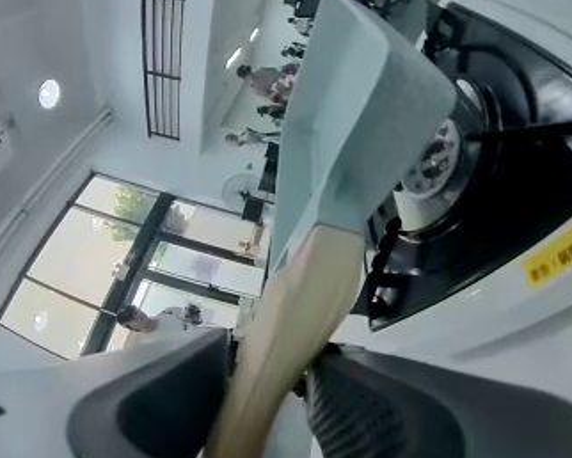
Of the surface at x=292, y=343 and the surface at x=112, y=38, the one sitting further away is the surface at x=112, y=38.
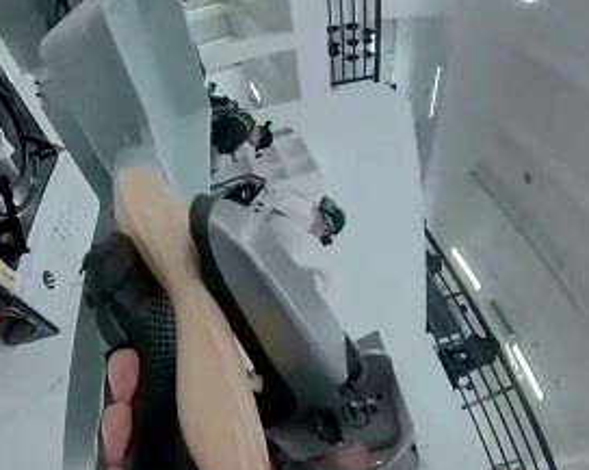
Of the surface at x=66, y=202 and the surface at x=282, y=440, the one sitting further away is the surface at x=66, y=202.
